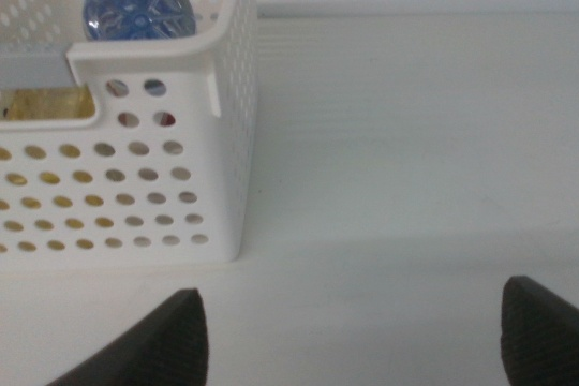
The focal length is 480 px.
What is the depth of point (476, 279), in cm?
27.7
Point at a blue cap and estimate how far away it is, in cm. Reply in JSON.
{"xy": [136, 16], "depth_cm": 29.2}
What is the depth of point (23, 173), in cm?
22.2
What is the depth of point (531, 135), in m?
0.390
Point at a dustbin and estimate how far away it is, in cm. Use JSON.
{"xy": [161, 193], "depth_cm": 23.9}
